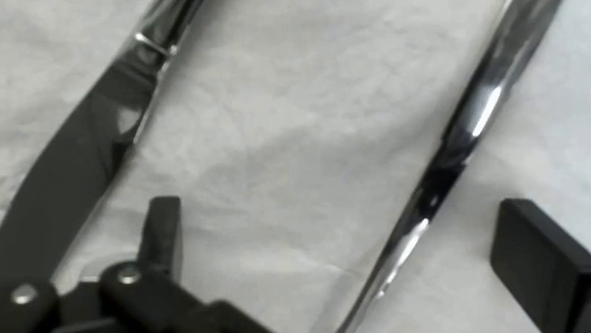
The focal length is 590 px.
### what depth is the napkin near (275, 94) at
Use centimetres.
15.8 cm

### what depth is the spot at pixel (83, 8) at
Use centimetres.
14.8 cm

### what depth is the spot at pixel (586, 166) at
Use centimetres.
16.9 cm

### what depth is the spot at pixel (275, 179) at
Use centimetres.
16.5 cm

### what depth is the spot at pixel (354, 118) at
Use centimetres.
16.1 cm

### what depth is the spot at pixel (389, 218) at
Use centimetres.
17.0 cm

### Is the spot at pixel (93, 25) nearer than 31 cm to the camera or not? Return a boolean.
true

